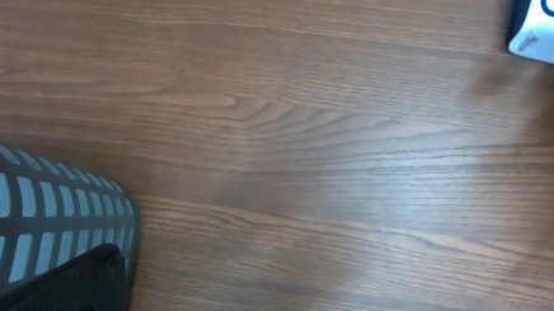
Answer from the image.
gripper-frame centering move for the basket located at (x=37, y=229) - 0.184 m left, 0.097 m down
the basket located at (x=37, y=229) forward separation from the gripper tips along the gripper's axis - 0.125 m
